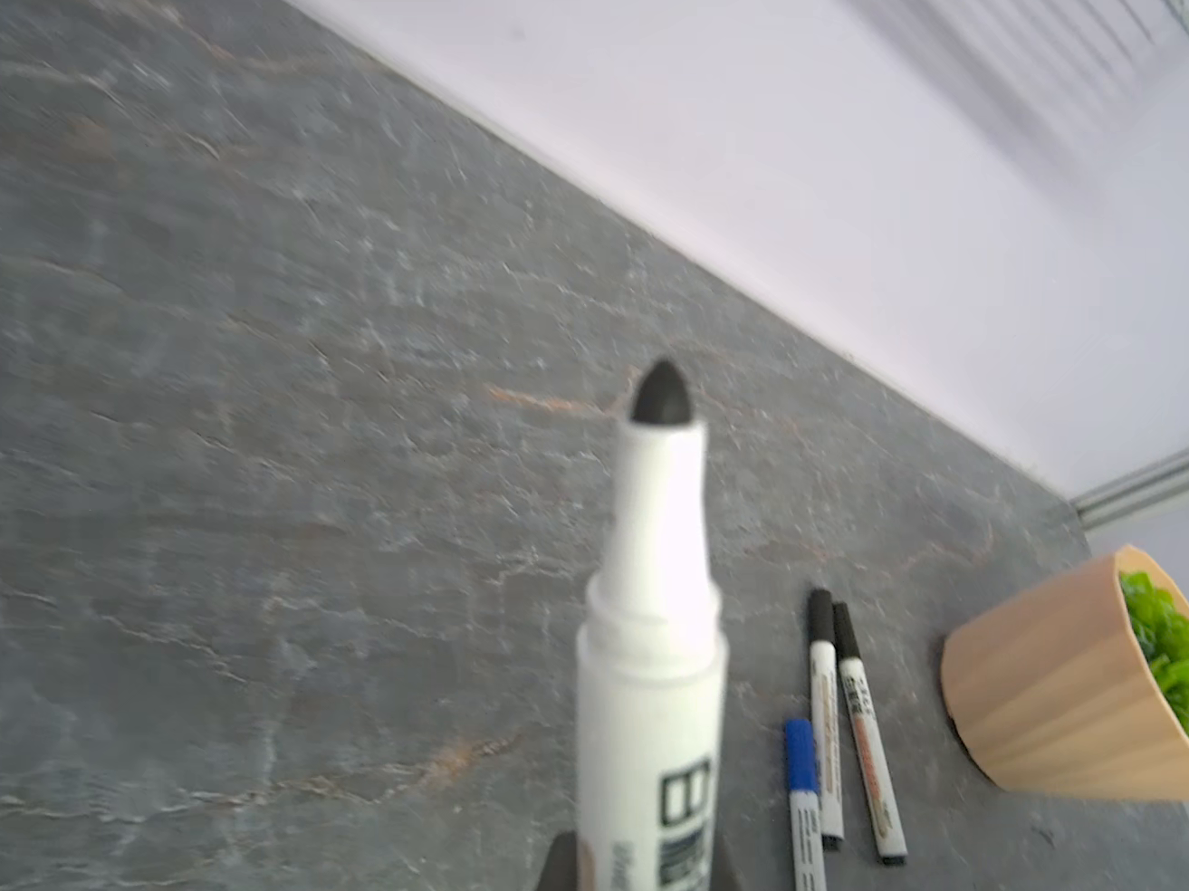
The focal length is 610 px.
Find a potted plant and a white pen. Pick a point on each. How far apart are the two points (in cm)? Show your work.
Potted plant: at (1066, 717), depth ≈ 34.5 cm
White pen: at (649, 646), depth ≈ 5.2 cm
Difference in the image plane ≈ 26.6 cm
Depth difference = 34.5 - 5.2 = 29.3 cm
Total distance = sqrt(difference in the image plane^2 + depth difference^2) = sqrt(26.6^2 + 29.3^2) = 39.6 cm
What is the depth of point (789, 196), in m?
0.457
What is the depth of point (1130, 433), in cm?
66.1
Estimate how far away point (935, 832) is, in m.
0.361
